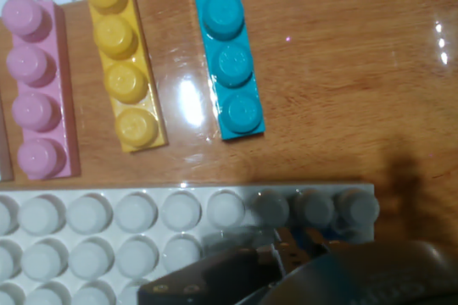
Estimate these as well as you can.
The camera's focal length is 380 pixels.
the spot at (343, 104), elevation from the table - 0.0 in
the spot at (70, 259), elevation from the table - 1.4 in
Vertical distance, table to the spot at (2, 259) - 1.4 in
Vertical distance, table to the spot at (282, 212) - 1.4 in
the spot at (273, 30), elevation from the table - 0.0 in
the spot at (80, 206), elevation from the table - 1.5 in
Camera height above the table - 11.9 in
